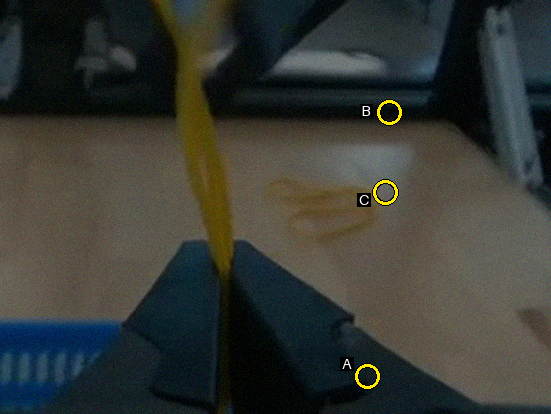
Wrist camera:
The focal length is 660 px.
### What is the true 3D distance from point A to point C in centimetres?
44.1

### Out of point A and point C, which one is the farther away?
point C

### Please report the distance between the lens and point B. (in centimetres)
61.0

